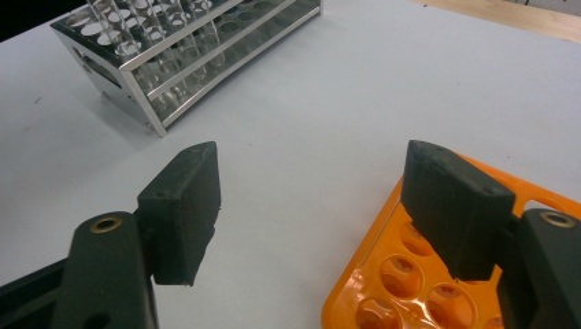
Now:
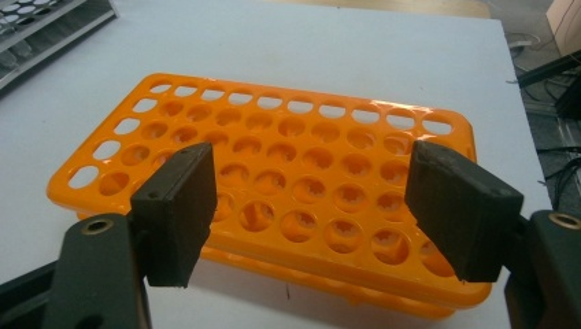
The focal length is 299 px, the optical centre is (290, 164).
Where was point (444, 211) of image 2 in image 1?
on the gripper
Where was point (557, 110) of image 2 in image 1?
out of view
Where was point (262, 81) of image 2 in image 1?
[532, 162]
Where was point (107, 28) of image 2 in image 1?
[308, 28]
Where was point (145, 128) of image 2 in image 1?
hidden
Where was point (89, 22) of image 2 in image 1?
[295, 19]
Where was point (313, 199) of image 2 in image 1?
out of view
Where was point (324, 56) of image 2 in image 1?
out of view
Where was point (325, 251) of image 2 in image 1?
out of view
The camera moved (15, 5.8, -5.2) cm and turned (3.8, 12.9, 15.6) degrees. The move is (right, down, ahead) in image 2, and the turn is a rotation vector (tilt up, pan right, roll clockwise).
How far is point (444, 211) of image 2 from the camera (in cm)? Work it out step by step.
Same point in image 1: it moves with the camera, so can't triangulate
Estimated depth ≈ 8.2 cm
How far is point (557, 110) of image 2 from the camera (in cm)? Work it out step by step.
Same point in image 1: out of view, so can't triangulate
Estimated depth ≈ 120.0 cm
